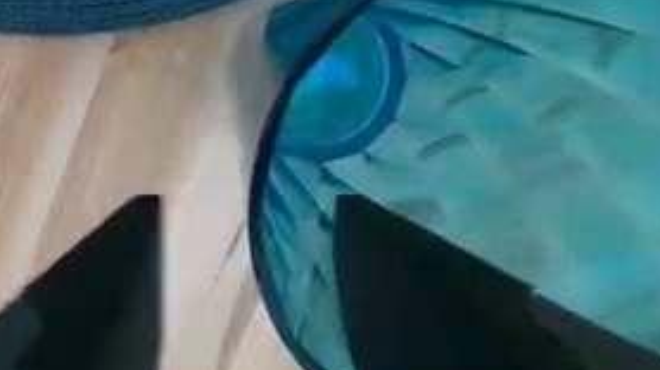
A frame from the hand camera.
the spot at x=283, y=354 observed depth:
0.322 meters
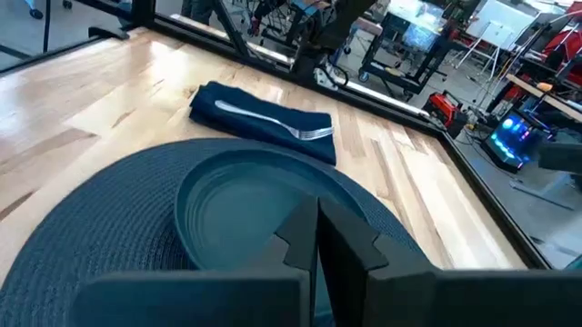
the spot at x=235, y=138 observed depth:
0.409 meters
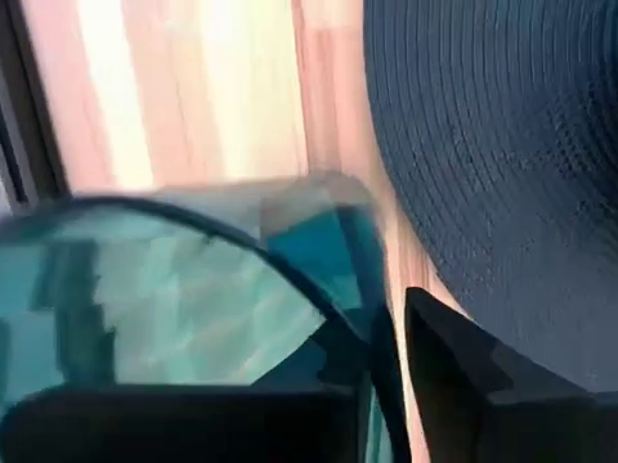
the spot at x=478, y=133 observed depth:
0.188 meters
